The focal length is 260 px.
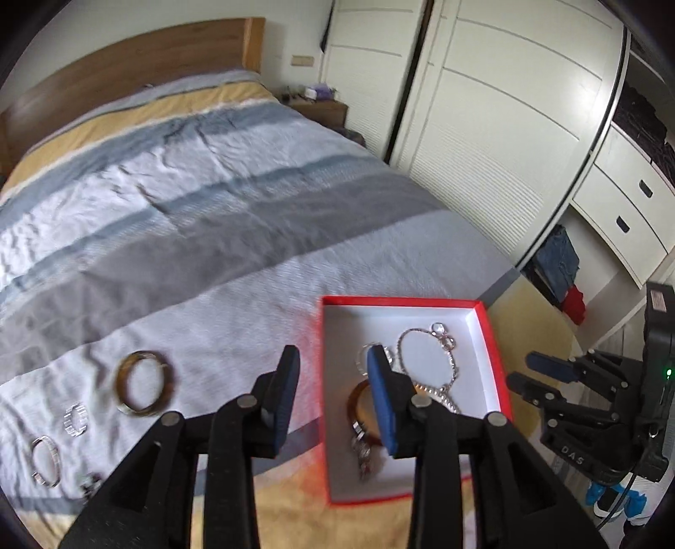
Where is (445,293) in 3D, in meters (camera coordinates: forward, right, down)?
(0.342, 0.157, 0.012)

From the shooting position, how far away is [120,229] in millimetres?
332

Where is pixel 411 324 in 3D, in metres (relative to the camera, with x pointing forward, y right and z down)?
(0.302, 0.093, 0.048)

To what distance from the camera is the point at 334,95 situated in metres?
1.438

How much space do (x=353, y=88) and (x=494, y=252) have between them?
1.447m

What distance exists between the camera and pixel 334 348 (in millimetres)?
269

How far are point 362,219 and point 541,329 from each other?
368 mm

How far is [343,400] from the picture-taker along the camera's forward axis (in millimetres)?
236

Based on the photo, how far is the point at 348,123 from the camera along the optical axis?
1.462 meters

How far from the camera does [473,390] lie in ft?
0.855

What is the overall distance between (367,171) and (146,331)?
20.42 inches

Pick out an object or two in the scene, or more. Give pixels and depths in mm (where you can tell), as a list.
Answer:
- striped bedspread [211,210]: 383 mm
- brown bangle [145,384]
- red box [481,313]: 288 mm

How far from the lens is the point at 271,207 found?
405 mm

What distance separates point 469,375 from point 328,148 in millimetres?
587

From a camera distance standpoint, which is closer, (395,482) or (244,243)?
(395,482)

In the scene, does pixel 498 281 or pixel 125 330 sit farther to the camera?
pixel 498 281

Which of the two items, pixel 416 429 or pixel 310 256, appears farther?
pixel 310 256

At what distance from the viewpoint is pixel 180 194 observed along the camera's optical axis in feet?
1.335
